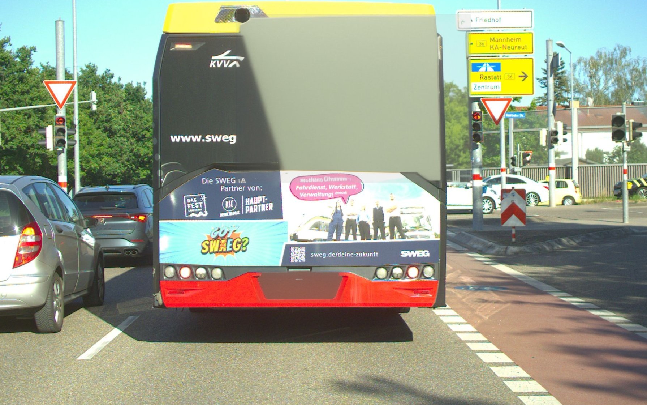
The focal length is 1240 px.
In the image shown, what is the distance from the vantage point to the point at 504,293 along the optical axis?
645 inches

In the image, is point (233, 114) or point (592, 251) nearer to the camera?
point (233, 114)

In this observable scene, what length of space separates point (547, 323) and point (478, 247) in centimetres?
1296

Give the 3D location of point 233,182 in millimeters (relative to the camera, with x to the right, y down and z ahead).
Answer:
(-762, -171, 10537)

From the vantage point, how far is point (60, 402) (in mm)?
8496

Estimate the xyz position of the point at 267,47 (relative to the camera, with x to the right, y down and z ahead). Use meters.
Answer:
(-0.47, -1.30, 10.43)

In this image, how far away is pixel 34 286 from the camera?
11841 mm

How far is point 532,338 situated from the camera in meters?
11.9

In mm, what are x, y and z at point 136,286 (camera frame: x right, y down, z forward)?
(-2645, 1181, 17518)

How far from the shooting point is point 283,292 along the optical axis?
35.0 ft

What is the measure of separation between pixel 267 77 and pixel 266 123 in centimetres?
39

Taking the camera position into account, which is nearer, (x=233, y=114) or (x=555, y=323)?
(x=233, y=114)

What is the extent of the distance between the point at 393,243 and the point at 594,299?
588 centimetres

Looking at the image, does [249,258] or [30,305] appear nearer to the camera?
[249,258]

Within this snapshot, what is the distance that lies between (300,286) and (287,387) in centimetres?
181

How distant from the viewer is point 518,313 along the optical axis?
13989mm

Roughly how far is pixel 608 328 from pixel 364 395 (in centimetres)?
469

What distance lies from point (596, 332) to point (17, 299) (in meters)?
5.68

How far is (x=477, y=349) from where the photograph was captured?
36.2 ft

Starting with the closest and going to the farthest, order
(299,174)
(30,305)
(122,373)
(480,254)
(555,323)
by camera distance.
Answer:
(122,373) < (299,174) < (30,305) < (555,323) < (480,254)

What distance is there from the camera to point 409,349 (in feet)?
36.5

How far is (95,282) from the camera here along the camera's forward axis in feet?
46.0

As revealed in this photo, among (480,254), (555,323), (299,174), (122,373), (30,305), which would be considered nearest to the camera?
(122,373)
